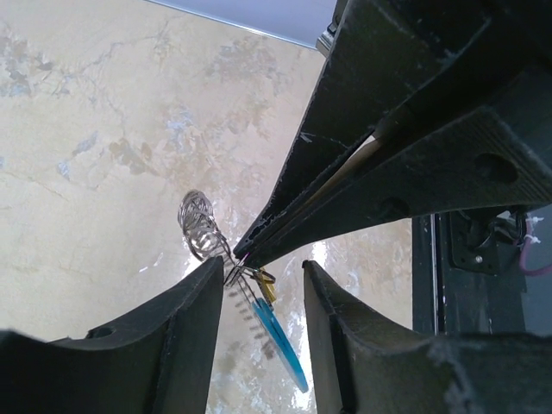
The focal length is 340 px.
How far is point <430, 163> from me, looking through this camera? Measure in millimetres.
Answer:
About 73 millimetres.
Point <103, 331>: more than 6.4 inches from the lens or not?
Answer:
No.
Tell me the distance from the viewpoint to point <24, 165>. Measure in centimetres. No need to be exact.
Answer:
About 39 centimetres.
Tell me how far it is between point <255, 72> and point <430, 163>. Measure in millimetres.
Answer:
About 501 millimetres.
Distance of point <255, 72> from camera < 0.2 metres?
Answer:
No.
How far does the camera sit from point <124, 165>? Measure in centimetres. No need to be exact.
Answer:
About 42 centimetres.
